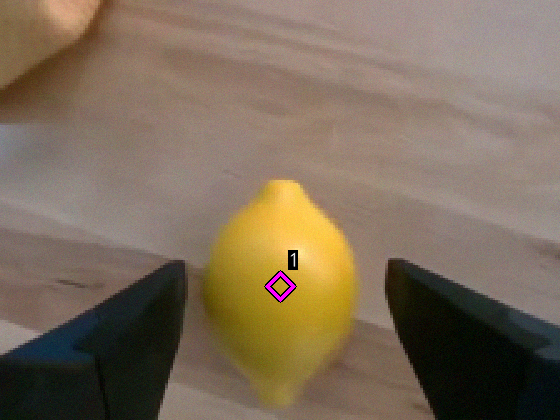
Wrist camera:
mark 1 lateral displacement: 4 millimetres left
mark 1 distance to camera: 100 millimetres
